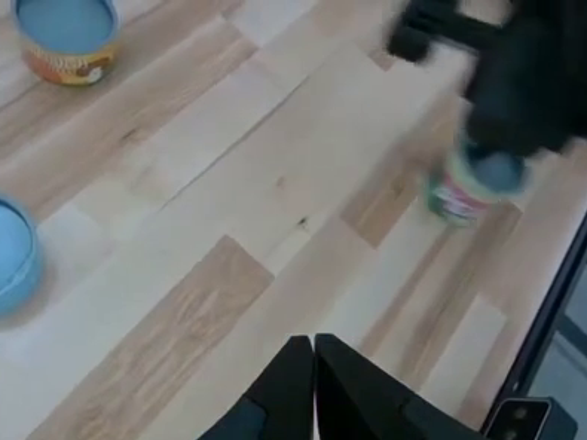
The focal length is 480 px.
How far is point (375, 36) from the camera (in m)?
0.449
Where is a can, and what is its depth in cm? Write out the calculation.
Position in the image: (66, 27)
Edges: (20, 43), (113, 43)
Apparent size = 113 - 20 = 93 px
Physical size ≈ 5.9 cm
Distance = focal length × physical size / apparent size = 480 × 5.9 / 93 = 30.5 cm
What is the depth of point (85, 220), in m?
0.313
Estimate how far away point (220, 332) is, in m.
0.318
